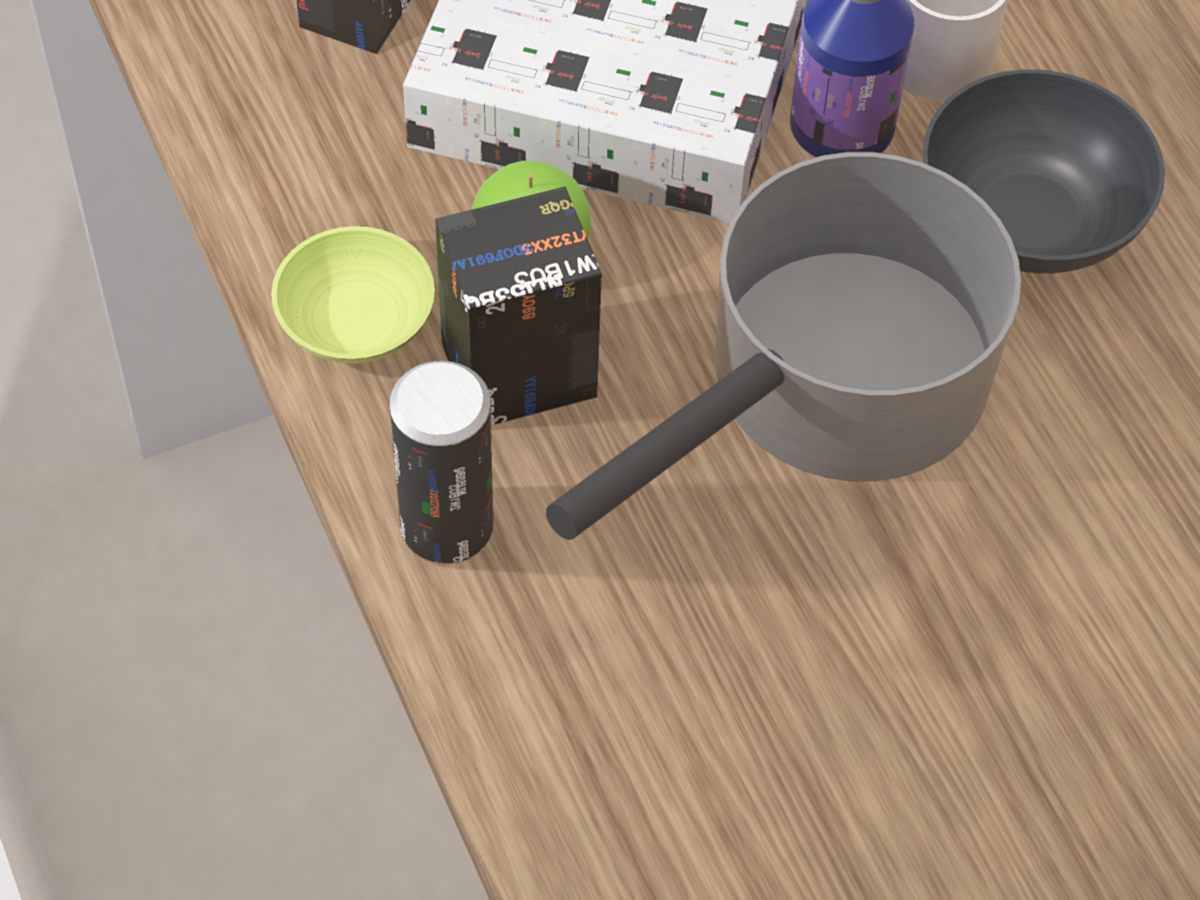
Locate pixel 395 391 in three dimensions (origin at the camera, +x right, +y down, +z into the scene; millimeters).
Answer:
(-108, -31, 1362)

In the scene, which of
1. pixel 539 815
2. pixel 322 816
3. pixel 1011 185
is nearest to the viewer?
pixel 539 815

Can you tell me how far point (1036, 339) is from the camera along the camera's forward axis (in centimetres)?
155.0

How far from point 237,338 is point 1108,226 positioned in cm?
109.3

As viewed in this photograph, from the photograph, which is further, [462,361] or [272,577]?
[272,577]

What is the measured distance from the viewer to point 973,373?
1.430 m

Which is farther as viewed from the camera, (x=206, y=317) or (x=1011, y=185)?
(x=206, y=317)

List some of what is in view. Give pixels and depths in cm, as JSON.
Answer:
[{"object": "pot", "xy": [844, 315], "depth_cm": 155.2}]

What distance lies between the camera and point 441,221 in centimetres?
143.2

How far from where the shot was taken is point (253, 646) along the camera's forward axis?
2.444 m

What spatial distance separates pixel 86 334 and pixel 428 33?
1.131m

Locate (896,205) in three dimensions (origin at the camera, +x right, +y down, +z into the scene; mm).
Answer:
(176, -145, 1532)

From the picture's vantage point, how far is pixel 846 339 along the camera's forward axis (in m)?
1.542

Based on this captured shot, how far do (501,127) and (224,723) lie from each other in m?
0.984

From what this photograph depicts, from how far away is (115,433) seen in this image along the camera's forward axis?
2.568 metres

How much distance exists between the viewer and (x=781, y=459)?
149.9 cm

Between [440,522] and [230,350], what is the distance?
1.093 meters

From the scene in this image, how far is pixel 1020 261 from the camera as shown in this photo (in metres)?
1.525
